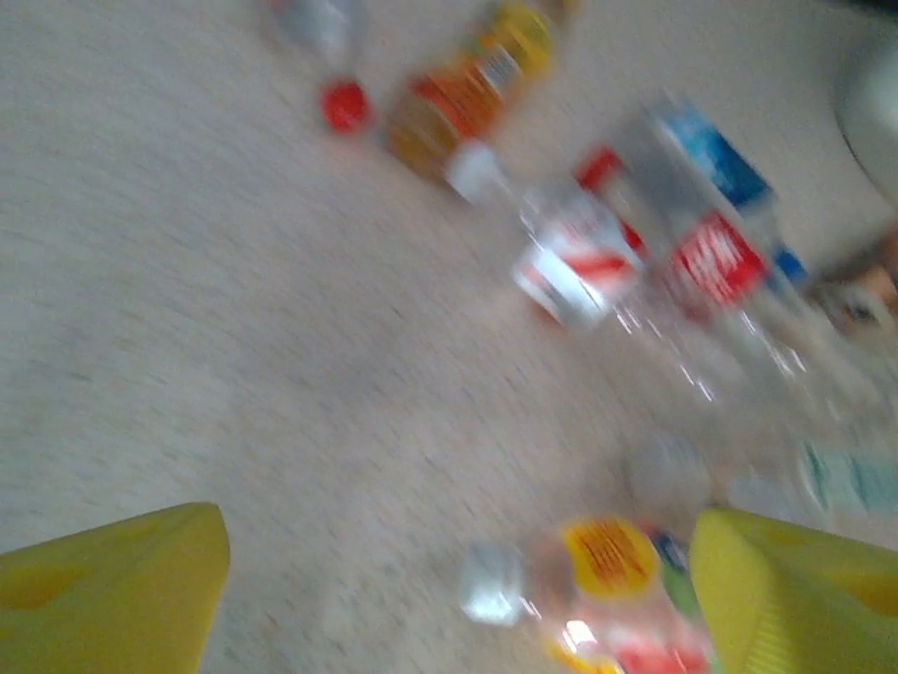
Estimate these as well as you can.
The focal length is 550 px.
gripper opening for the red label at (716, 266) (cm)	4.7
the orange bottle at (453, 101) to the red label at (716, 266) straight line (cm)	18.5
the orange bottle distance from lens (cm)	32.2
